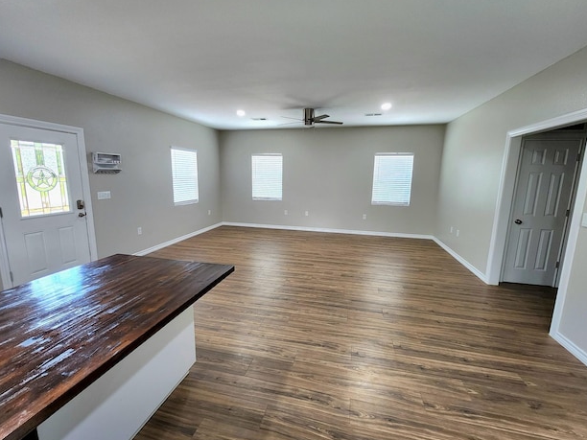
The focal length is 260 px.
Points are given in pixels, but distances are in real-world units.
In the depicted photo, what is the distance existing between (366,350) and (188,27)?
301 centimetres

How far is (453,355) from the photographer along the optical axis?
2.17 metres

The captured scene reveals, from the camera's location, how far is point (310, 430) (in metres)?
1.52

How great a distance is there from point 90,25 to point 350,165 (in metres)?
5.21

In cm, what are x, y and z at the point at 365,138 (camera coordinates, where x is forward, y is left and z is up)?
(604, -170, 193)

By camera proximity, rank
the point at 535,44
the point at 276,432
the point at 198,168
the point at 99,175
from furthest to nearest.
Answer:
the point at 198,168, the point at 99,175, the point at 535,44, the point at 276,432

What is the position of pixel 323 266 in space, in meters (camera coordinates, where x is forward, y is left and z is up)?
(4.21, -0.49, -0.75)

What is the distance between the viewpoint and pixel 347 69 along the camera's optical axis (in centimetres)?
275

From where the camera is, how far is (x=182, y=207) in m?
5.61

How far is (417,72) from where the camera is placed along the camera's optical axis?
9.15 ft

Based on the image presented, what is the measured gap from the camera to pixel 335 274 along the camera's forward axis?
3852mm

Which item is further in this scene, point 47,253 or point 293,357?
point 47,253

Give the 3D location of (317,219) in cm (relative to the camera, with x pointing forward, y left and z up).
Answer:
(669, -63, 3)

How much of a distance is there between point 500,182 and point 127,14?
4363 mm

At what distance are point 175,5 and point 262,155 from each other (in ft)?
16.4

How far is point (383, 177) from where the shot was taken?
20.1 feet

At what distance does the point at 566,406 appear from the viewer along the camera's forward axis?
171 cm

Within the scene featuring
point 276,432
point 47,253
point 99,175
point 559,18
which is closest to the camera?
point 276,432

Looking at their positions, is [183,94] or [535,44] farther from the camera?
[183,94]

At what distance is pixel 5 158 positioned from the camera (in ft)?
8.81

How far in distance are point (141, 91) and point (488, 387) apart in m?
4.94

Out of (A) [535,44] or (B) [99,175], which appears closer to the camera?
(A) [535,44]

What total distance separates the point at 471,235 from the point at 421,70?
109 inches
